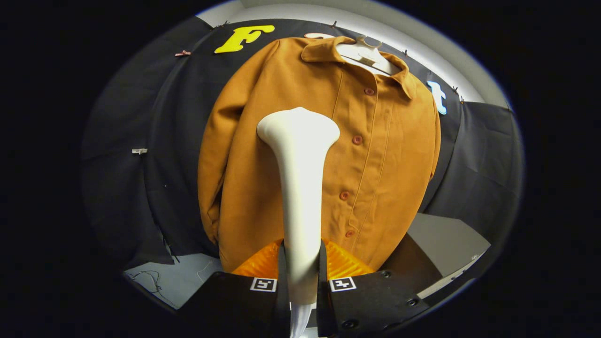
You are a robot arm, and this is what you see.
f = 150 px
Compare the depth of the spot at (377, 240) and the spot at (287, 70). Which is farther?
The spot at (377, 240), I'd say.
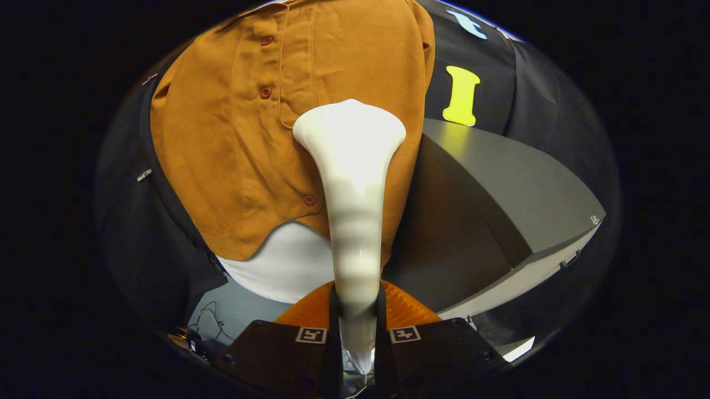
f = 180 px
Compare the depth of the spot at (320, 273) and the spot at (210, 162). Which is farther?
The spot at (320, 273), I'd say.
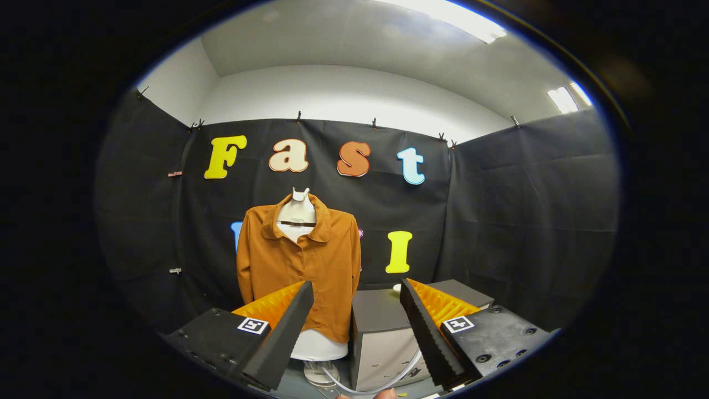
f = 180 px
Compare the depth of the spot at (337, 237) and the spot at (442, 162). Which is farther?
The spot at (442, 162), I'd say.
